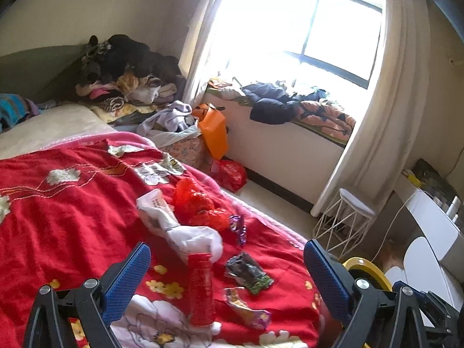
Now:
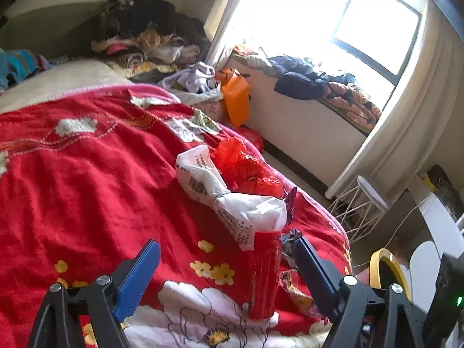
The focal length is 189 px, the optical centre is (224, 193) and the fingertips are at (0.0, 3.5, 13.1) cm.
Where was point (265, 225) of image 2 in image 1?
[201, 250]
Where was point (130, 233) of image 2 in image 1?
[102, 259]
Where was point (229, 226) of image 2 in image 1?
[177, 253]
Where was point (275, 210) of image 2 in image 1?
[206, 237]
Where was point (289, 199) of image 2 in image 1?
[238, 225]
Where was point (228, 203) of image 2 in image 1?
[173, 235]
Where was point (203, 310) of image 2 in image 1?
[152, 316]
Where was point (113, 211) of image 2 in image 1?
[91, 244]
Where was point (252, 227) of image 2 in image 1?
[190, 252]
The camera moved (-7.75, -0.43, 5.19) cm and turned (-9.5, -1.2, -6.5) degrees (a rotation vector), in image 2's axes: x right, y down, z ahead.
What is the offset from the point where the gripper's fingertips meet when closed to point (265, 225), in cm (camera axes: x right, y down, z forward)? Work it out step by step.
In image 1: (201, 250)
Lens distortion: small
Corrected for the turn = (201, 250) rotated by (9.5, 1.2, 6.5) degrees = (201, 215)
Parallax in x = 201 - 265 = -64 px
Pixels from centre = 201 - 224 = -23 px
Depth = (focal length · move right - pixels from centre · move ahead) / parallax = (189 · (-7.75) - (-23) · 5.19) / (-64) = (-1464.75 - (-119.37)) / (-64) = -1345.38 / (-64) = 21.0 cm
Right of the camera ≈ 4.7 cm
Down from the camera ≈ 3.7 cm
From the fingertips = (right, down, depth) - fingertips = (4.7, 3.7, 21.0) - (0.0, 3.5, 13.1) = (4.7, 0.2, 7.9) cm
Between the fingers? no
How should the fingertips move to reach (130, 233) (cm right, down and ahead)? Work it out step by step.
In image 1: (102, 259)
Lens distortion: too large to triangulate
Estimated depth ≈ 18.0 cm
Right of the camera ≈ -10.1 cm
Down from the camera ≈ 4.3 cm
From the fingertips = (right, down, depth) - fingertips = (-10.1, 4.3, 18.0) - (0.0, 3.5, 13.1) = (-10.1, 0.8, 4.9) cm
Between the fingers? no
